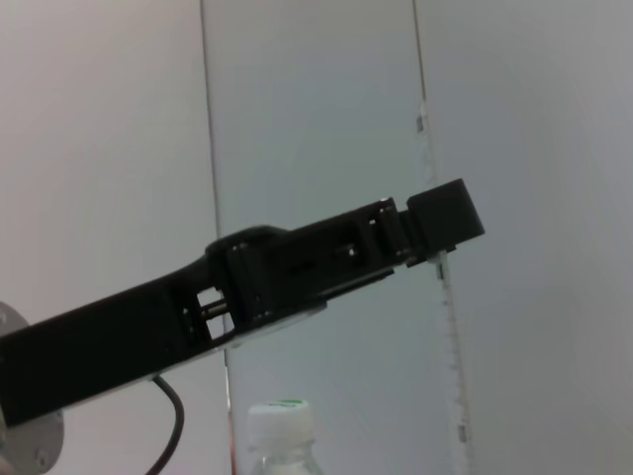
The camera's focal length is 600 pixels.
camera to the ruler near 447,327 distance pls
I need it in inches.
About 21.8 inches
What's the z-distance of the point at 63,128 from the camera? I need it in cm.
About 74.6 centimeters
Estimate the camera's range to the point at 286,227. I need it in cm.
About 74.3 centimeters
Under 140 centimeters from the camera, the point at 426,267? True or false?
True
